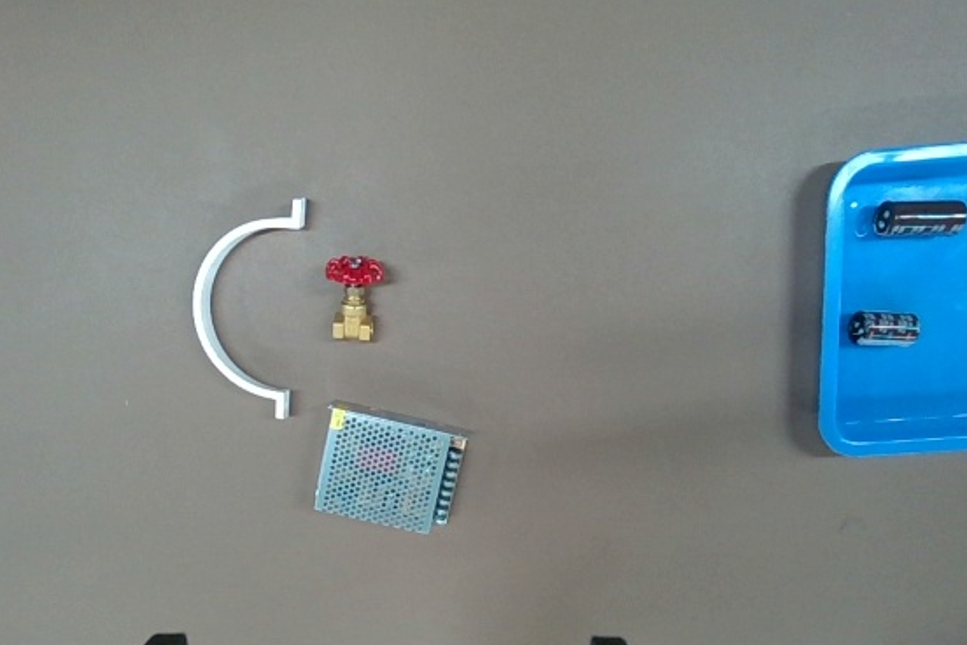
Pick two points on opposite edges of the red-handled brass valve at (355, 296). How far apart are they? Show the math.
Real size ≈ 7.2 cm
Edges: (355, 256), (355, 339)
Size in pixels = 339 - 256 = 83 px
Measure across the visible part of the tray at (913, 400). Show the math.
Real size ≈ 26.1 cm
Edges: (902, 149), (902, 453)
Size in pixels = 453 - 149 = 304 px
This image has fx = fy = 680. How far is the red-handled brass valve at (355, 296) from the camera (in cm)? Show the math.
Distance = focal length × real size / size in pixels = 680 × 7.2 / 83 = 59.0 cm
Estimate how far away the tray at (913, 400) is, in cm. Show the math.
Distance = focal length × real size / size in pixels = 680 × 26.1 / 304 = 58.4 cm
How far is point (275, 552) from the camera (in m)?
0.680
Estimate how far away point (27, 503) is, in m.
0.678
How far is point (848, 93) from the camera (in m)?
0.578
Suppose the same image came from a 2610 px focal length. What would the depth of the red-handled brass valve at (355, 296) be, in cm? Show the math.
Distance = focal length × real size / size in pixels = 2610 × 7.2 / 83 = 226.4 cm
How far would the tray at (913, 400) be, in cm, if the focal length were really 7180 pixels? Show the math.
Distance = focal length × real size / size in pixels = 7180 × 26.1 / 304 = 616.4 cm
